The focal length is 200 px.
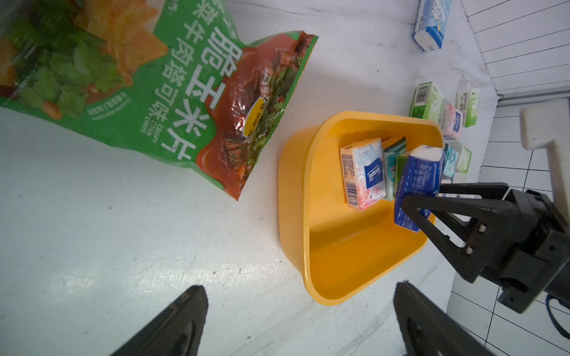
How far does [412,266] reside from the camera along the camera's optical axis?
16.99 inches

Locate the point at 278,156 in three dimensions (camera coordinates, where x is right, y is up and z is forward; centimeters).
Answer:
(-1.6, 2.1, 20.3)

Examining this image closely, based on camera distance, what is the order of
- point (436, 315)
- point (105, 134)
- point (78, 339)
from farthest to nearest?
point (78, 339) > point (105, 134) > point (436, 315)

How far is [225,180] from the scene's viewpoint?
14.3 cm

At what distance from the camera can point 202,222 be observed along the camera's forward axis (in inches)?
6.67

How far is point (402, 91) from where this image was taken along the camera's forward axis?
312 millimetres

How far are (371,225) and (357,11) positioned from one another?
26.4 centimetres

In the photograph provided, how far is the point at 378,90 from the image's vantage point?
277 mm

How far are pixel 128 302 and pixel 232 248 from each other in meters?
0.080

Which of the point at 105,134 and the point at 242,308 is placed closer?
the point at 105,134

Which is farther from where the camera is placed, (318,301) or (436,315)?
(318,301)

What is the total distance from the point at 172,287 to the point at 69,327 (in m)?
0.058

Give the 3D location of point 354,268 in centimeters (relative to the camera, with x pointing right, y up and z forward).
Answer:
(6.9, -9.7, 23.3)

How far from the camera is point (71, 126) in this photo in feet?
0.361

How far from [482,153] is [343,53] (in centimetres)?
64.4

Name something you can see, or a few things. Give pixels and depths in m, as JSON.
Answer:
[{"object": "green-and-orange snack bag", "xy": [153, 92], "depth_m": 0.106}, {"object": "yellow storage box", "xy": [339, 249], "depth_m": 0.259}, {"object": "pink-and-white packet", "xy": [364, 173], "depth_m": 0.235}, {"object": "dark blue pocket tissue packet", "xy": [419, 175], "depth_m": 0.194}]

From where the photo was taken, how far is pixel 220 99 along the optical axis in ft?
0.370

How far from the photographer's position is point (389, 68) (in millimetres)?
284
